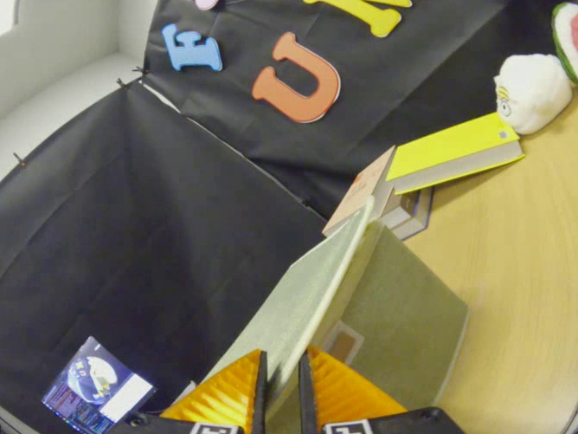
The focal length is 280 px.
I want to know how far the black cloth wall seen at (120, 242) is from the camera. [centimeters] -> It's roughly 93.7 cm from the lens.
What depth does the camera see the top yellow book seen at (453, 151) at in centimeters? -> The camera is 44.8 cm from the top yellow book seen at (453, 151).
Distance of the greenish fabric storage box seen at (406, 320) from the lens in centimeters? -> The depth is 20.2 cm.
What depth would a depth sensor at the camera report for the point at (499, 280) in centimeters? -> Its depth is about 25.6 cm.
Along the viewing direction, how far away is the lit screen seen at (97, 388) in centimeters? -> Around 61.9 cm.
